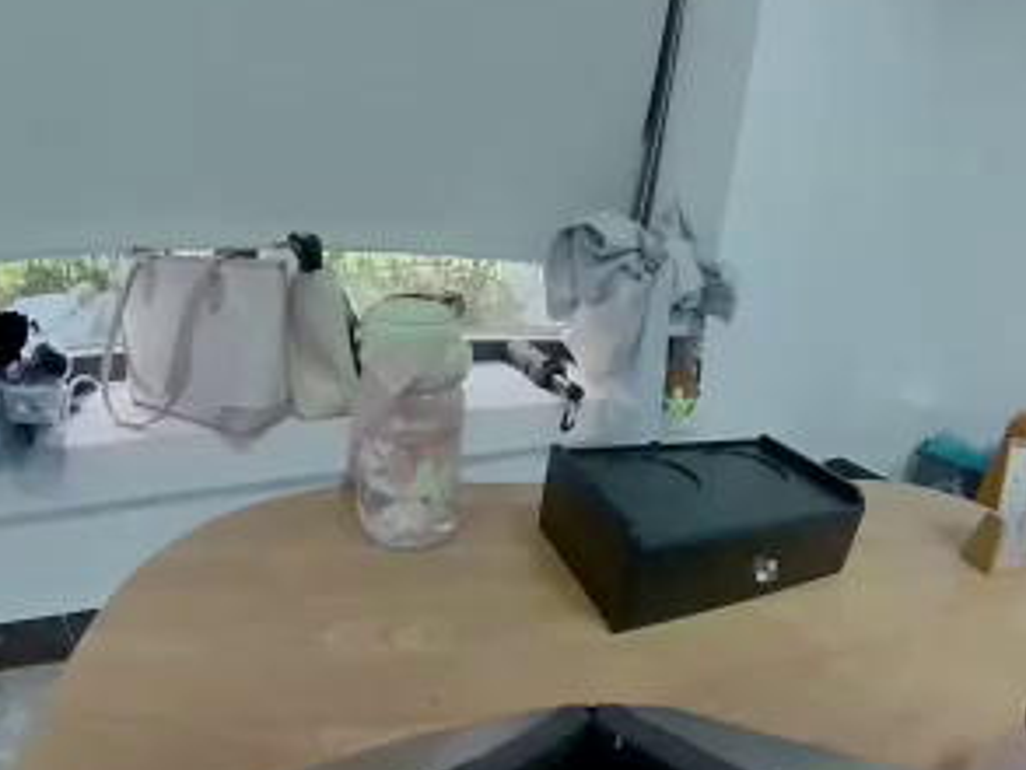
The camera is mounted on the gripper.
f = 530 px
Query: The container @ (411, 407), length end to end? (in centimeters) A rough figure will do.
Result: 19 cm
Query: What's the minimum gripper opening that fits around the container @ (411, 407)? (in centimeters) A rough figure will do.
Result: 7 cm
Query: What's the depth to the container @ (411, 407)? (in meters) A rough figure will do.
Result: 0.35 m
